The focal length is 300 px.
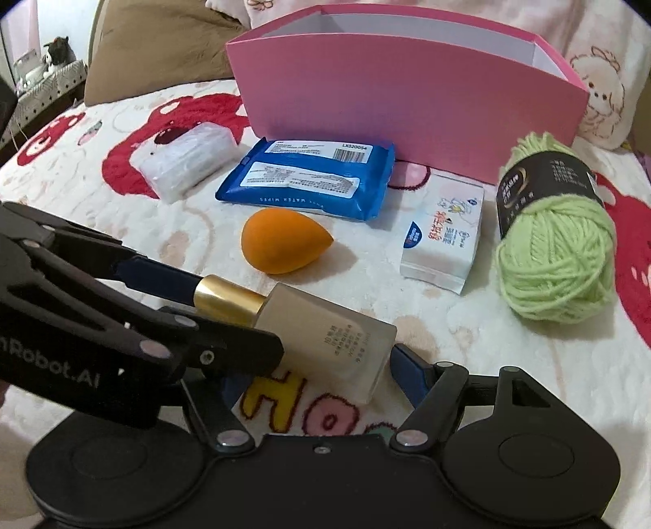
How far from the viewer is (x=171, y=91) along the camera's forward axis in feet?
1.365

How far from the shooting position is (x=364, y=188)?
203 millimetres

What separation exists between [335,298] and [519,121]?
17.5 centimetres

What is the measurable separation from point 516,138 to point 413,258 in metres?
0.124

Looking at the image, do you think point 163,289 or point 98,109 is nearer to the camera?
point 163,289

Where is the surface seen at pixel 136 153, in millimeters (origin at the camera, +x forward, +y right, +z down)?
(305, -234, -161)

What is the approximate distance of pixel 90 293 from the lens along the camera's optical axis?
0.064m

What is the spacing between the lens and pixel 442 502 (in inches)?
1.46

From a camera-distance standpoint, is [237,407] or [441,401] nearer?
[441,401]

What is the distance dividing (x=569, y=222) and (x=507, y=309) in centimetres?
6.4

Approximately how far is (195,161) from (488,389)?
27.5cm

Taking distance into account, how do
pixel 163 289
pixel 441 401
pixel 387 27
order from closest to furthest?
pixel 441 401, pixel 163 289, pixel 387 27

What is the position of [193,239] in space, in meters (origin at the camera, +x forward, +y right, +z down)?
(0.211, -0.096, -0.031)

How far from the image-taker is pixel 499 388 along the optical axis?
0.241 ft

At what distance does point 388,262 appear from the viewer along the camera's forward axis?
18.0cm

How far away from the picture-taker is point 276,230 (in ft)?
0.544

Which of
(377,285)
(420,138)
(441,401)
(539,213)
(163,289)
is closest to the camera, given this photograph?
(441,401)

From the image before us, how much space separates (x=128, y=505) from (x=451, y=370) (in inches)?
3.85

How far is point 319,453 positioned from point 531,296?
0.125 metres

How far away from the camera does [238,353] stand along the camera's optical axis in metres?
0.104

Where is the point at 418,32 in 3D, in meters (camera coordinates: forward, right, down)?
(0.261, 0.117, -0.302)

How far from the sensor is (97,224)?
23.8 centimetres

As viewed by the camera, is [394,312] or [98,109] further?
[98,109]
